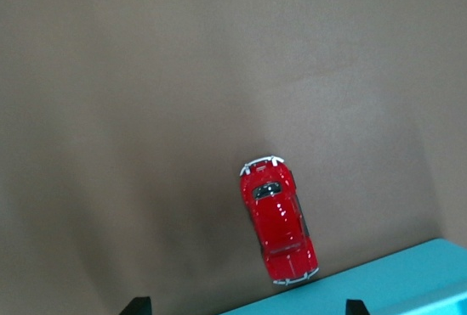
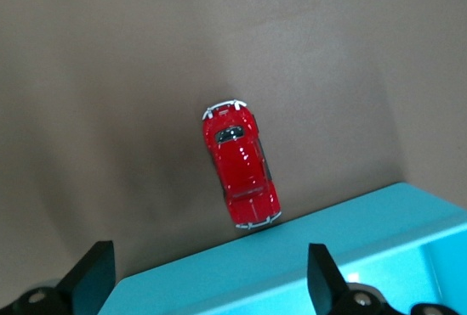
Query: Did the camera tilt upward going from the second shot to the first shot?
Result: yes
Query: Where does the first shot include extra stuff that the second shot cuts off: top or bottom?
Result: top
